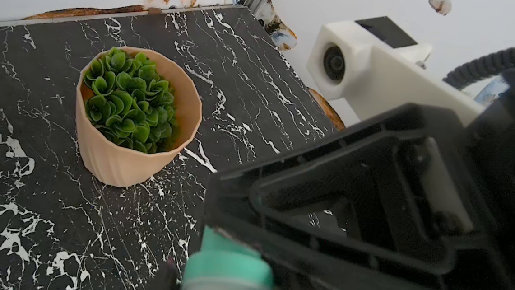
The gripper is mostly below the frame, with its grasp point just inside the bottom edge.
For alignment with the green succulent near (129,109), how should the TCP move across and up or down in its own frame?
10.8 centimetres left; 5.7 centimetres down.
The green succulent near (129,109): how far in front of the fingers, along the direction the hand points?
Roughly 22.1 centimetres.
